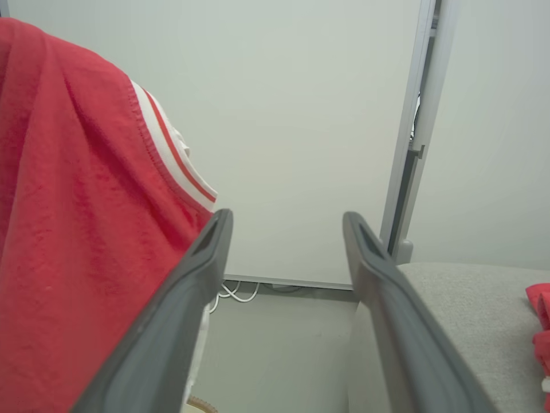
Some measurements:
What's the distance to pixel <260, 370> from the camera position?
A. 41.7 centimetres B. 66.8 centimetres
B. 66.8 centimetres
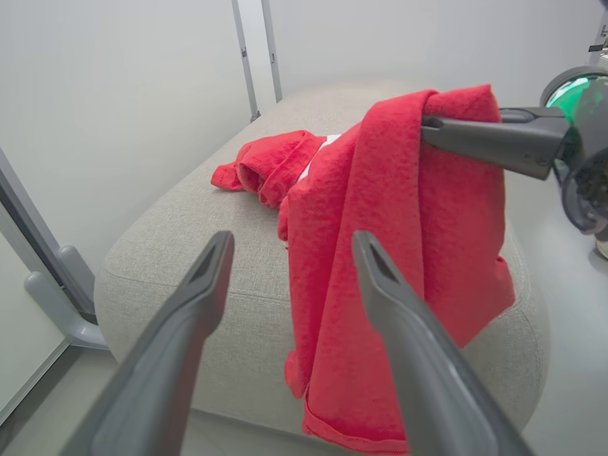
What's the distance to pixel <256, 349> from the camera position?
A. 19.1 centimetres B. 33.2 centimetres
B. 33.2 centimetres
